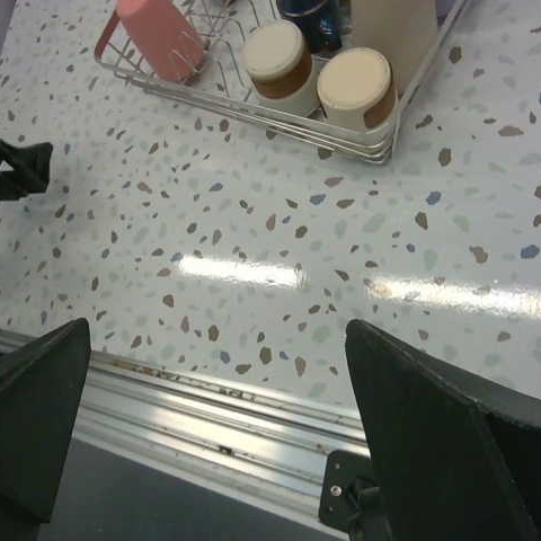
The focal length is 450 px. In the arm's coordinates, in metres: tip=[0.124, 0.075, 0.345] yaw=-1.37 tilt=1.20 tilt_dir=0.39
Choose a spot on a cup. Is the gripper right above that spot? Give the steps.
Cup: pixel (355, 83)
Going straight down, the gripper lands at: (371, 377)
Error right in the image ≈ 0.027 m (measured parallel to the ground, though from here the point appears left of the landing spot)
Error up in the image ≈ 0.250 m
Image right, in the arm's axes = (cos(yaw), sin(yaw)) = (cos(-1.37), sin(-1.37)) = (0.199, -0.980)
Image up, in the arm's axes = (-sin(yaw), cos(yaw)) = (0.980, 0.199)
Move = error right × image right + error up × image up = 0.027 × (0.199, -0.980) + 0.250 × (0.980, 0.199) = (0.250, 0.023) m
Target = tip + move = (0.124, 0.075) + (0.250, 0.023) = (0.374, 0.098) m
Distance to move = √(0.250² + 0.023²) = 0.251 m
Lined up (within 0.02 m)? 0.251 ≥ 0.02, so no
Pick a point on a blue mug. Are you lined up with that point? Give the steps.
Blue mug: pixel (316, 17)
Going straight down, the gripper lands at: (371, 377)
Error right in the image ≈ -0.008 m
Error up in the image ≈ 0.368 m
Image right, in the arm's axes = (cos(yaw), sin(yaw)) = (cos(-1.37), sin(-1.37)) = (0.199, -0.980)
Image up, in the arm's axes = (-sin(yaw), cos(yaw)) = (0.980, 0.199)
Move = error right × image right + error up × image up = -0.008 × (0.199, -0.980) + 0.368 × (0.980, 0.199) = (0.359, 0.081) m
Target = tip + move = (0.124, 0.075) + (0.359, 0.081) = (0.483, 0.156) m
Distance to move = √(0.359² + 0.081²) = 0.368 m
Lined up (within 0.02 m)? 0.368 ≥ 0.02, so no
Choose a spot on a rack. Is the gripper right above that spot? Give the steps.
Rack: pixel (232, 100)
Going straight down, the gripper lands at: (371, 377)
Error right in the image ≈ -0.120 m
Error up in the image ≈ 0.322 m
Image right, in the arm's axes = (cos(yaw), sin(yaw)) = (cos(-1.37), sin(-1.37)) = (0.199, -0.980)
Image up, in the arm's axes = (-sin(yaw), cos(yaw)) = (0.980, 0.199)
Move = error right × image right + error up × image up = -0.120 × (0.199, -0.980) + 0.322 × (0.980, 0.199) = (0.292, 0.182) m
Target = tip + move = (0.124, 0.075) + (0.292, 0.182) = (0.416, 0.257) m
Distance to move = √(0.292² + 0.182²) = 0.344 m
Lined up (within 0.02 m)? 0.344 ≥ 0.02, so no
